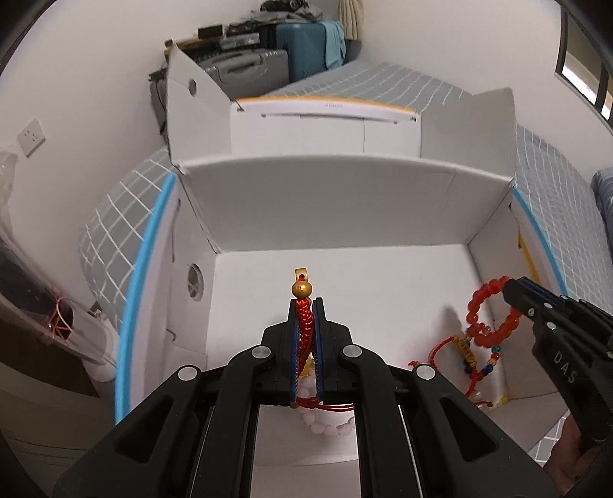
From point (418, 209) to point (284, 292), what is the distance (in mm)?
157

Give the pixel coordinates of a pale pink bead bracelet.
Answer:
(324, 428)

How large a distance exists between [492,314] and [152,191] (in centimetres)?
50.7

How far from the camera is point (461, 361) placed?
0.187m

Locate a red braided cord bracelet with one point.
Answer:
(305, 328)

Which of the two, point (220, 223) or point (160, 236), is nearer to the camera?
point (160, 236)

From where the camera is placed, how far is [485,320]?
0.689ft

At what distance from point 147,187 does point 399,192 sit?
36.2 cm

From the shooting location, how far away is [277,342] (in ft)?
0.274

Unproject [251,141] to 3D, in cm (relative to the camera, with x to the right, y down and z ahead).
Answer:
(-8.8, -18.1, 34.9)

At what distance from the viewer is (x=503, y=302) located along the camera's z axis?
0.643 feet

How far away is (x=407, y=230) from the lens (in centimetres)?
24.0

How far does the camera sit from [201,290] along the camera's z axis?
202 millimetres

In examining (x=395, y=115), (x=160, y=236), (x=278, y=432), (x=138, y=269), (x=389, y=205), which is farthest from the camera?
(x=395, y=115)

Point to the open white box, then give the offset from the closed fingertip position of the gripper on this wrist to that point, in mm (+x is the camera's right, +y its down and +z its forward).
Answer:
[345, 199], offset (35, -79, 67)

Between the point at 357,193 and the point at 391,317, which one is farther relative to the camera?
the point at 391,317

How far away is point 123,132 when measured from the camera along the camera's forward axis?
1.750 ft

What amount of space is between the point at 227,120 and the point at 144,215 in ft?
0.626

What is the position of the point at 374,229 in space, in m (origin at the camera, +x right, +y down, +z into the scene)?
(0.072, -0.023, 0.235)

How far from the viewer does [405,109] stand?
1.153 ft
